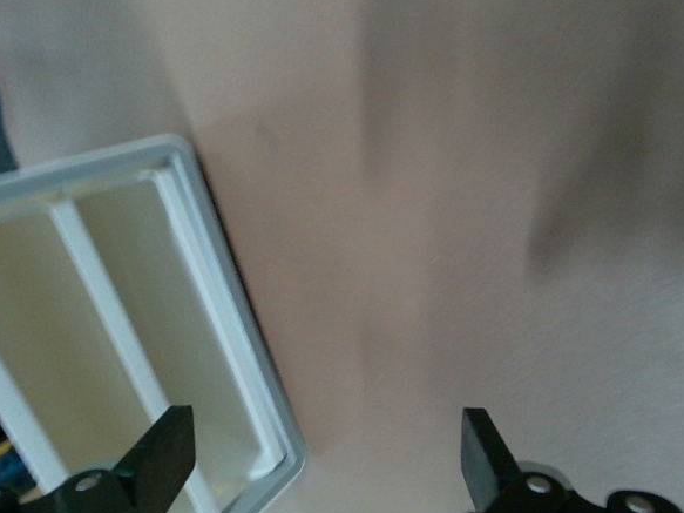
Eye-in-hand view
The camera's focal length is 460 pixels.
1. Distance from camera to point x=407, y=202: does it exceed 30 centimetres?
No.
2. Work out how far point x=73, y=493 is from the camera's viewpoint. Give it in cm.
10.1
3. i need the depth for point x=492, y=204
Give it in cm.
18.3
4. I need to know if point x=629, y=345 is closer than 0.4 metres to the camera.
Yes.
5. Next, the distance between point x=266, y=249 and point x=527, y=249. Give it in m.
0.176
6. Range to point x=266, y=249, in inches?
12.0
